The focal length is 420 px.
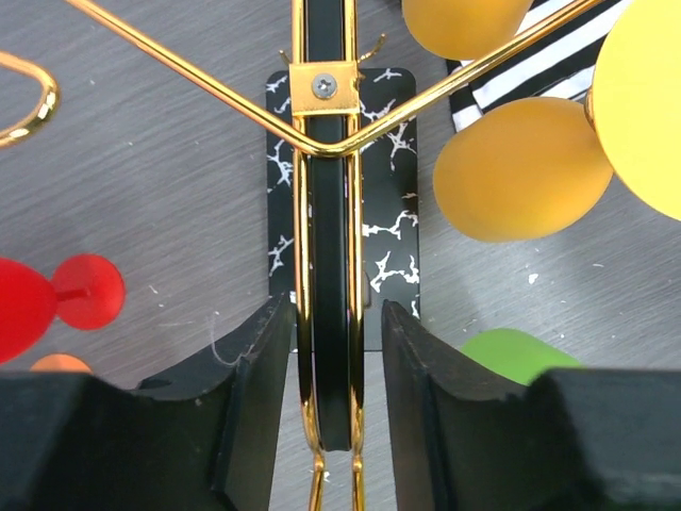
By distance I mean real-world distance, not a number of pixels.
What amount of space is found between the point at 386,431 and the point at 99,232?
0.342 m

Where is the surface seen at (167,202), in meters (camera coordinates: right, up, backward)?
(-0.169, 0.053, -0.406)

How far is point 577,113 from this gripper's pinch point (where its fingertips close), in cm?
14.2

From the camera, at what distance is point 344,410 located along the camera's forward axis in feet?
0.433

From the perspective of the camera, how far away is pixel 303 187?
12.4 centimetres

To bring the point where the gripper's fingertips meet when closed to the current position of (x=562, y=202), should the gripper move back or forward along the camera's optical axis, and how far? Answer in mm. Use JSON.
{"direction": "forward", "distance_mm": 51}

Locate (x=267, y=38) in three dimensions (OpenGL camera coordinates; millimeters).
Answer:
(-71, 213, -403)

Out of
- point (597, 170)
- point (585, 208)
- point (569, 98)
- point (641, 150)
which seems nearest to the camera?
point (641, 150)

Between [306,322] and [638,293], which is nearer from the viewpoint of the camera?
[306,322]

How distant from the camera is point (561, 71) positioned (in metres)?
0.392

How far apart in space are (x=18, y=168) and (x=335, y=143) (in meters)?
0.431

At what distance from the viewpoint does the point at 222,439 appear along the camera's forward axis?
6.4 centimetres

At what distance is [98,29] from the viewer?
406 mm

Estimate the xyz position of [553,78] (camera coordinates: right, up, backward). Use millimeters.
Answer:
(202, 170, -391)

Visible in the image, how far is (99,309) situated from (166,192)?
0.433 feet

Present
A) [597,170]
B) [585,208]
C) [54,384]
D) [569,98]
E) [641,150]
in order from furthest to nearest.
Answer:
[569,98], [585,208], [597,170], [641,150], [54,384]

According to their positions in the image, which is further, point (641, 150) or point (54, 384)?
point (641, 150)

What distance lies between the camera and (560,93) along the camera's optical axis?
39.0 cm

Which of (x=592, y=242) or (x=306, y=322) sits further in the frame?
(x=592, y=242)

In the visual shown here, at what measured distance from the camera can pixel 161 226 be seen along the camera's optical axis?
15.97 inches

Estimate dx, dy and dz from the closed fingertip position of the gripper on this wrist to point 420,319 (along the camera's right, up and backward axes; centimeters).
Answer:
(8.0, -4.4, -25.4)

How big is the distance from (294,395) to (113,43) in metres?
0.389

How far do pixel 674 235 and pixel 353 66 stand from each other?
1.399ft

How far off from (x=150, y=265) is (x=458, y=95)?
338 mm

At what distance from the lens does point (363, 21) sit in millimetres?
403

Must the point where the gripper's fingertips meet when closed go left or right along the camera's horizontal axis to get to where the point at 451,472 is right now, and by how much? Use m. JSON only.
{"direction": "right", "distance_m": 0.019}

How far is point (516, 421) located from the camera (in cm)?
4.4
